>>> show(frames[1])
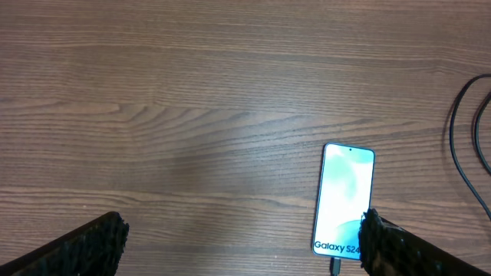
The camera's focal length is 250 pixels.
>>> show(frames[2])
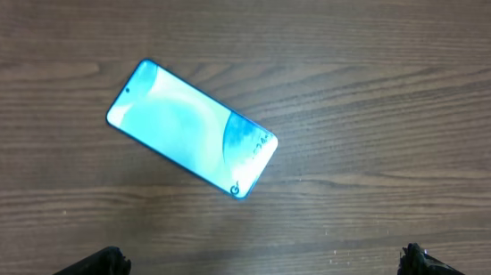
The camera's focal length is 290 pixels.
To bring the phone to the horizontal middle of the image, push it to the right.
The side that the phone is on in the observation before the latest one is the right.
